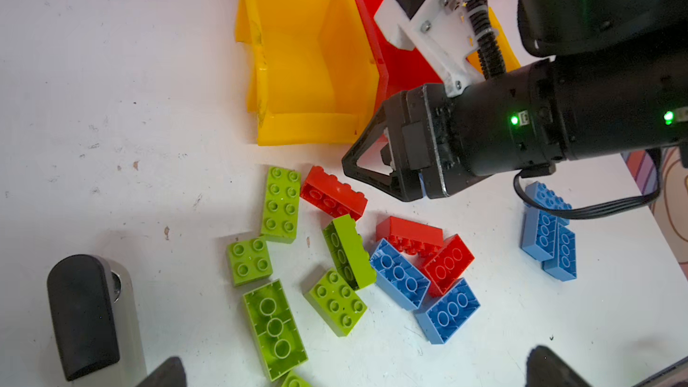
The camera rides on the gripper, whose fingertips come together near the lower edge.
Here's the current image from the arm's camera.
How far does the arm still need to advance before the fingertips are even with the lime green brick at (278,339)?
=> 4.6 inches
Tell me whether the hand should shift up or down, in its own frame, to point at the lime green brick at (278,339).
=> down
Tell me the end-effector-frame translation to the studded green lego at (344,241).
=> right 0.3 inches, then down 3.0 inches, then forward 7.1 inches
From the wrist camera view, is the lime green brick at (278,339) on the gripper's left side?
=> yep
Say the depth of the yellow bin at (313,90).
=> 14.9 inches
